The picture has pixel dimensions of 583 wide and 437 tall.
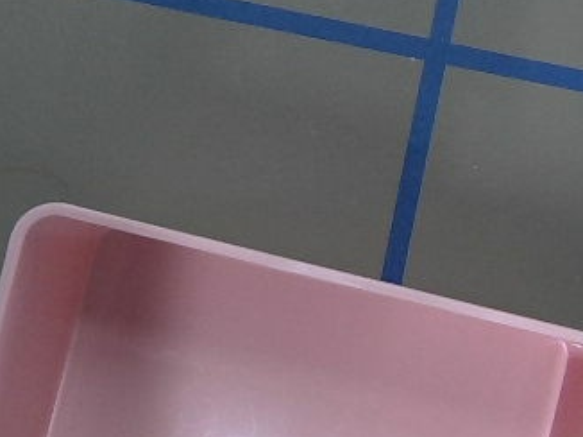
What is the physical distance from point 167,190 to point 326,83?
8.8 cm

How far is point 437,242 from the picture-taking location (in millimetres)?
383

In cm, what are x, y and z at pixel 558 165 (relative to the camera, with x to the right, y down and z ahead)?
(12.4, -2.5, 38.4)

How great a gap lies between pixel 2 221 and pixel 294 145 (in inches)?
5.38

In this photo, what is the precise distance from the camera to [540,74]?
382mm

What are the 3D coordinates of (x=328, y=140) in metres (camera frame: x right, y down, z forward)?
(0.017, -0.036, 0.379)

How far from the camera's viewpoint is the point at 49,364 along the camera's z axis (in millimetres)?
353

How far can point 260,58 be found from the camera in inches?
14.82

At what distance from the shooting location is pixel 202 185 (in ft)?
1.239

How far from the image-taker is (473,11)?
14.95 inches

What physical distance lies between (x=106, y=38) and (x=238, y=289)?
129mm

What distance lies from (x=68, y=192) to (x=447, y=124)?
17.6cm

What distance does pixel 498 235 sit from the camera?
38.4 centimetres

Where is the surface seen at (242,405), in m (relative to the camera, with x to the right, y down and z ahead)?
(-0.022, 0.085, 0.380)

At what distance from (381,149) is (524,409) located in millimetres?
137

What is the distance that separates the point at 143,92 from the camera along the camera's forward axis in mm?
375

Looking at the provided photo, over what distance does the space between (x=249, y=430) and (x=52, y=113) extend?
0.170 metres

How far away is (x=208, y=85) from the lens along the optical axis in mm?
376
